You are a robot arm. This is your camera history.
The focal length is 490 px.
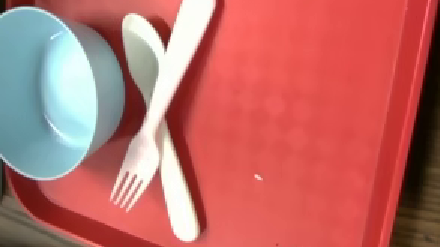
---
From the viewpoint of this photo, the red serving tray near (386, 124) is 27.2 cm away.
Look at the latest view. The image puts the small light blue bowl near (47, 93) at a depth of 37.8 cm.
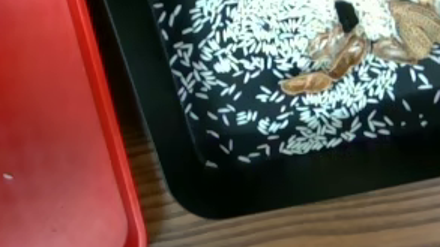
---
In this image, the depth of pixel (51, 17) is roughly 26.0 cm.
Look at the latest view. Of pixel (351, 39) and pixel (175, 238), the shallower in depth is pixel (351, 39).
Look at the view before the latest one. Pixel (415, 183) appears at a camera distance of 27.3 cm.
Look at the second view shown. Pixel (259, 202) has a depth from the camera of 26.2 cm.
